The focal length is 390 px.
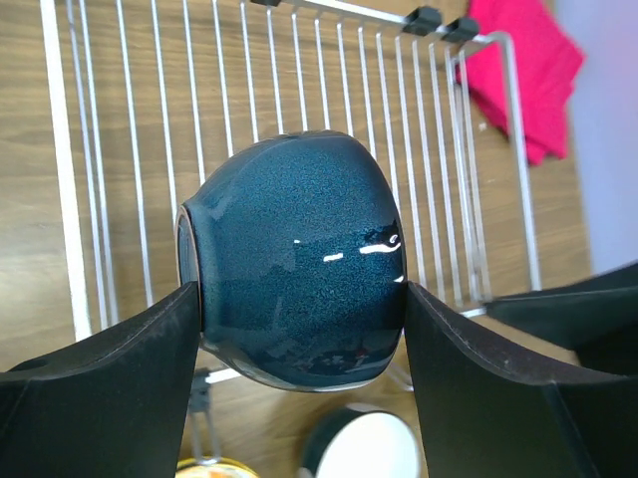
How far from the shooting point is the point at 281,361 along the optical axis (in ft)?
0.436

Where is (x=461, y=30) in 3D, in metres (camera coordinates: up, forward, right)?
(0.219, 0.397, 0.143)

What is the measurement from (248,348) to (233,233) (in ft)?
0.128

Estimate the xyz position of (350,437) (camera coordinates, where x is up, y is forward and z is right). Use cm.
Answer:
(-16.9, 33.9, 2.5)

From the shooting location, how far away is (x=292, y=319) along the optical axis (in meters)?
0.129

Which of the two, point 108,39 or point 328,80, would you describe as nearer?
point 108,39

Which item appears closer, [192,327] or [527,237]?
[192,327]

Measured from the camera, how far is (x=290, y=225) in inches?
5.16

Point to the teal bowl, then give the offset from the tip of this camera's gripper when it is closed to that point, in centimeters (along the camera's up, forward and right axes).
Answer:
[294, 249], offset (1.7, -1.9, -0.3)

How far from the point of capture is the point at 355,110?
1.411 feet

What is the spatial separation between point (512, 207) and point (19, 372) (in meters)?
0.587

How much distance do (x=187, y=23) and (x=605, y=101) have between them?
64.2 centimetres

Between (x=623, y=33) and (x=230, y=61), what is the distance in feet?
2.019

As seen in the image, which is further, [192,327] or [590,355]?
[590,355]

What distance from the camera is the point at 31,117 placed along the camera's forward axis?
0.941 ft

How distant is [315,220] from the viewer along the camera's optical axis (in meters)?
0.132

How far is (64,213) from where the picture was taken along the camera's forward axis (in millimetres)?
210

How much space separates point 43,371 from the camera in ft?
0.225
